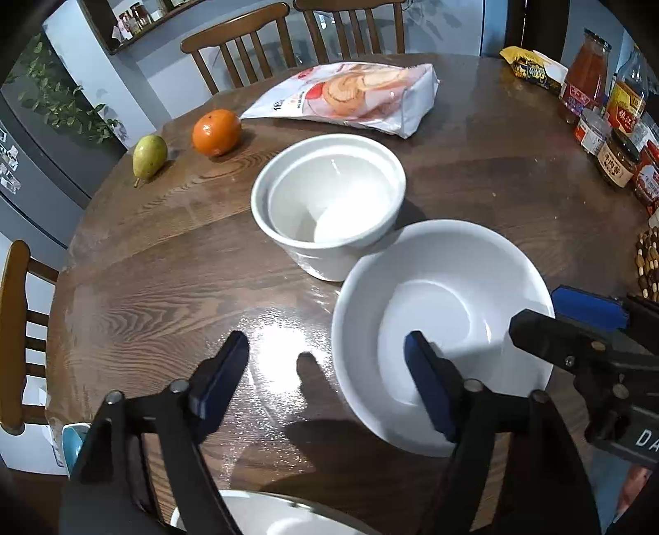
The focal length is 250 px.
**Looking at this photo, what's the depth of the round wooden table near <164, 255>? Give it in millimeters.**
215 mm.

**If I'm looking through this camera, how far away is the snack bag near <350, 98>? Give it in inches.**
7.7 in.

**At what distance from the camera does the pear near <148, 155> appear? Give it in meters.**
0.253 m.

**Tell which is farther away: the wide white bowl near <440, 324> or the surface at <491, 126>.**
The surface at <491, 126>.

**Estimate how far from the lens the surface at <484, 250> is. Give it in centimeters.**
12.0 cm.

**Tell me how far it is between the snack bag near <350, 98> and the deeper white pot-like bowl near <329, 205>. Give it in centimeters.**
11.6 cm.

